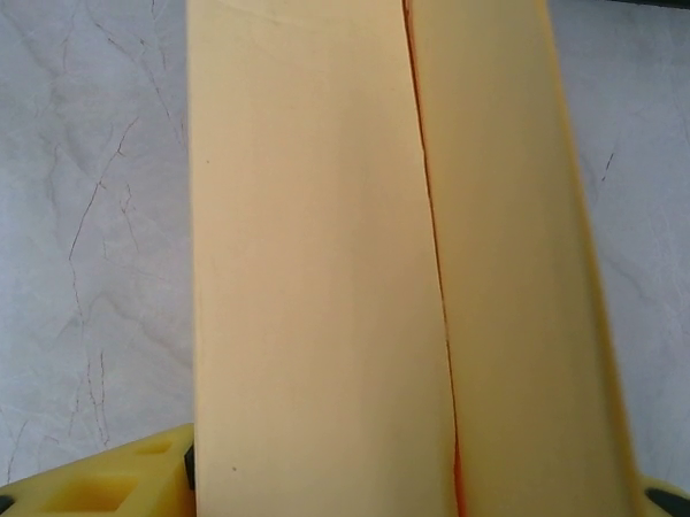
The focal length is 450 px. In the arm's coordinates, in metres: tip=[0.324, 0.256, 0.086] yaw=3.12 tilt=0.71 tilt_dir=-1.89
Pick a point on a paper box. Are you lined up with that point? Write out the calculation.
Paper box: pixel (334, 287)
Going straight down, the gripper lands at: (323, 447)
Offset right in the image ~ -0.005 m (as if seen from straight overhead; perspective puts the point's pixel right of the landing spot)
Offset up in the image ~ 0.029 m
Image right, in the arm's axes = (cos(yaw), sin(yaw)) = (cos(3.12), sin(3.12)) = (-1.000, 0.022)
Image up, in the arm's axes = (-sin(yaw), cos(yaw)) = (-0.022, -1.000)
Move = offset right * image right + offset up * image up = -0.005 * (-1.000, 0.022) + 0.029 * (-0.022, -1.000) = (0.004, -0.029) m
Goal = tip + move = (0.324, 0.256) + (0.004, -0.029) = (0.328, 0.227) m
Distance to move = sqrt(0.004**2 + (-0.029)**2) = 0.029 m
Lined up (within 0.02 m)? 0.029 >= 0.02, so no
